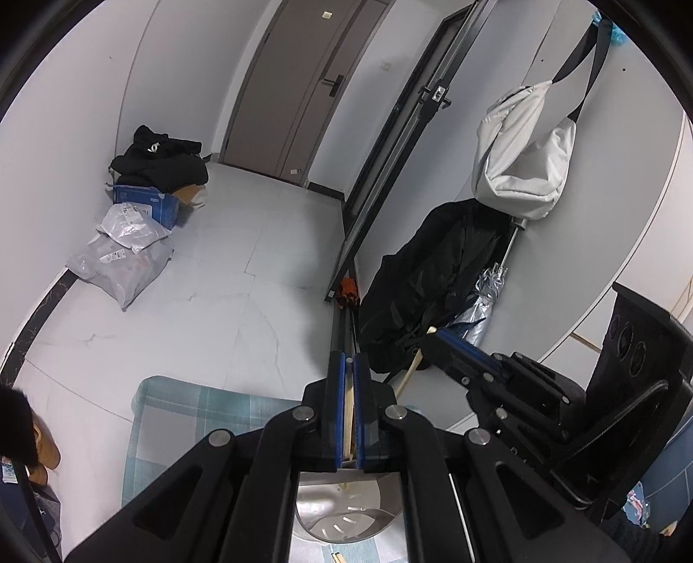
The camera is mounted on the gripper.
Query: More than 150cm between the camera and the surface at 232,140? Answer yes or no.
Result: yes
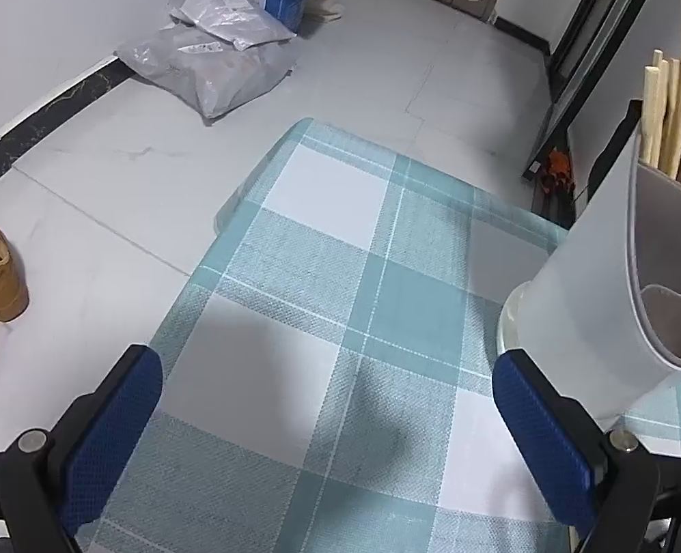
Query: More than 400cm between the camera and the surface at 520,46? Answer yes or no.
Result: no
